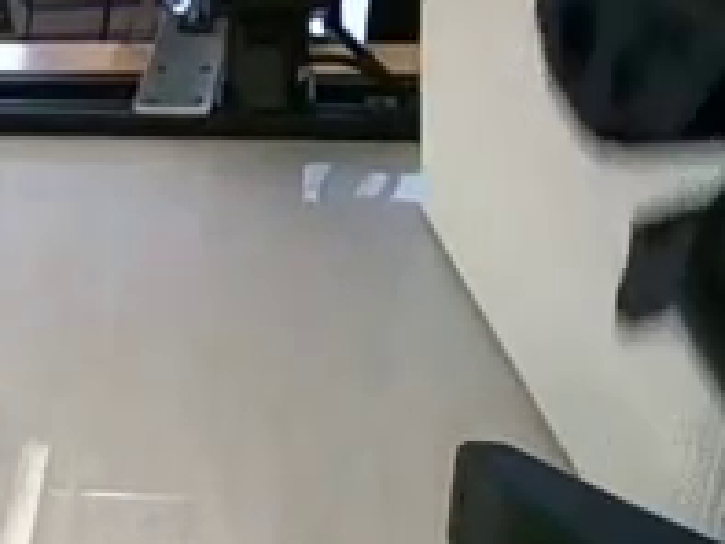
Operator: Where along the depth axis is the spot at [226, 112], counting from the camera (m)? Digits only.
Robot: 0.810
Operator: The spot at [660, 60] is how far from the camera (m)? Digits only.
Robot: 0.246
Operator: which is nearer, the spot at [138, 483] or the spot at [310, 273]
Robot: spot at [138, 483]
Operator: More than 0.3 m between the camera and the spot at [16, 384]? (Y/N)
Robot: Y
